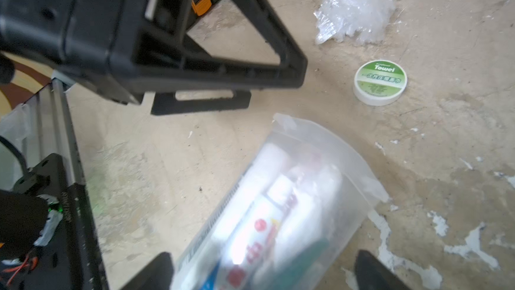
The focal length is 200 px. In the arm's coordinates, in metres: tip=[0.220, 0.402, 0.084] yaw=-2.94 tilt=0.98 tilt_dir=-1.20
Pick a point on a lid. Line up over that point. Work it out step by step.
Lid: pixel (380, 78)
Going straight down, the gripper lands at: (286, 264)
Offset right in the image ≈ 0.101 m
Offset up in the image ≈ 0.148 m
Image right, in the arm's axes = (cos(yaw), sin(yaw)) = (cos(-2.94), sin(-2.94)) = (-0.980, -0.200)
Image up, in the arm's axes = (-sin(yaw), cos(yaw)) = (0.200, -0.980)
Move = offset right · image right + offset up · image up = 0.101 · (-0.980, -0.200) + 0.148 · (0.200, -0.980) = (-0.069, -0.165) m
New position = tip + move = (0.220, 0.402) + (-0.069, -0.165) = (0.151, 0.237) m
Distance to move = √((-0.069)² + (-0.165)²) = 0.179 m
Lined up before the move (within 0.02 m)? 0.179 ≥ 0.02, so no
